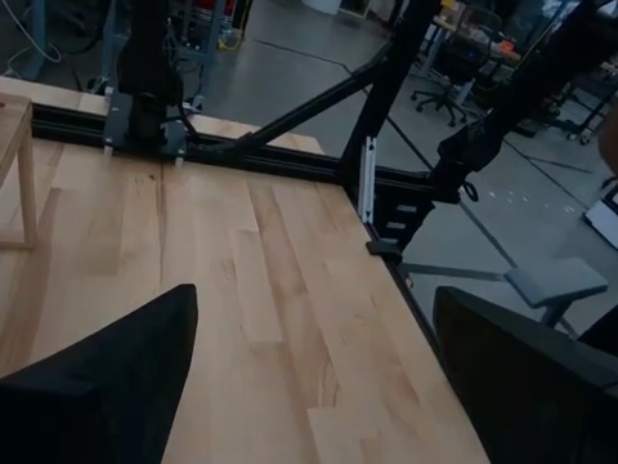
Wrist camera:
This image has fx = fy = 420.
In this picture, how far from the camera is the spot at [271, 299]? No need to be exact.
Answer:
Looks like 51 cm.
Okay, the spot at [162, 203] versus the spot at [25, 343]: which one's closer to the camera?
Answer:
The spot at [25, 343] is nearer the lens.
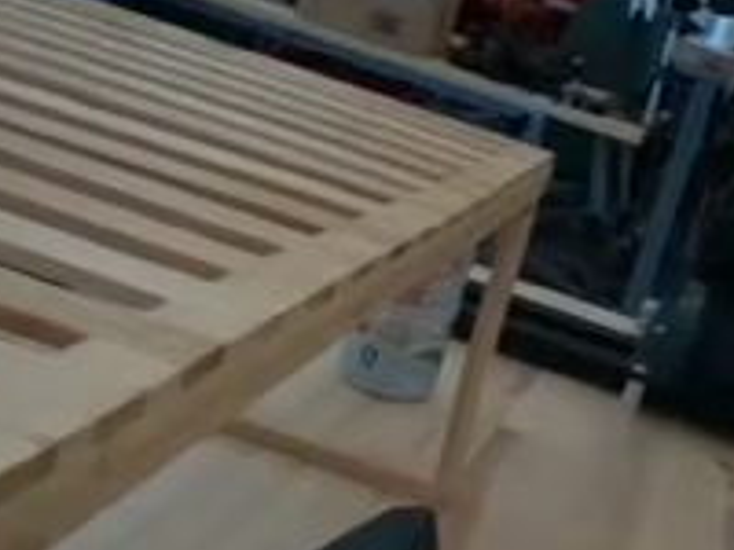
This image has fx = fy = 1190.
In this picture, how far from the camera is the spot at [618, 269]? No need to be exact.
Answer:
Looks like 403 cm.
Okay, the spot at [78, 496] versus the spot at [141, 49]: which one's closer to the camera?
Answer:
The spot at [78, 496] is nearer the lens.
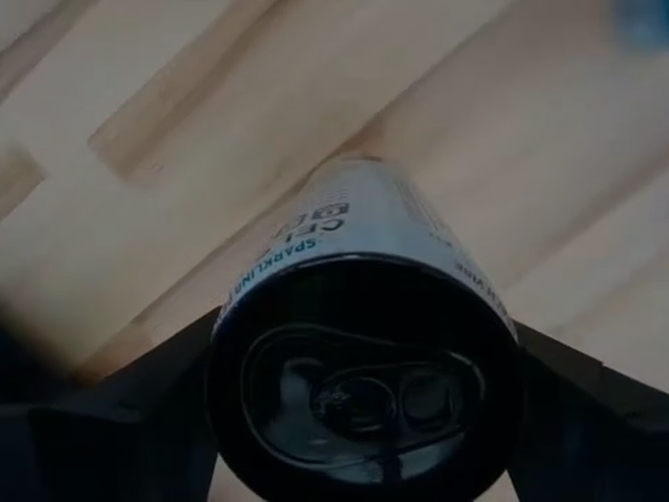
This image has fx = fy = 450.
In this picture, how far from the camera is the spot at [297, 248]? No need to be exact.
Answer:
Looks like 8 cm.
